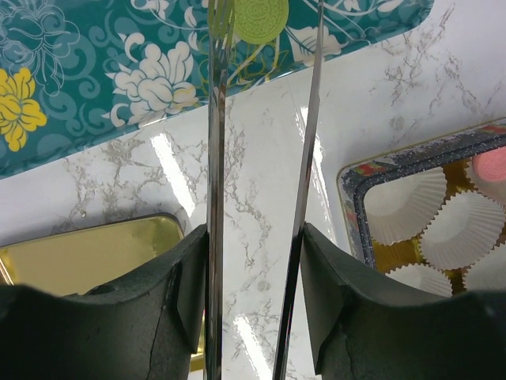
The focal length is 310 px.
Where does the tray at [93, 70] sit, left or right, with respect to the gripper?

Left.

What is the current distance between the fingertips and the pink cookie? A rough figure will do.

241 mm.

What's the camera's distance to the tray at [93, 70]? A rough figure will do.

229 mm.

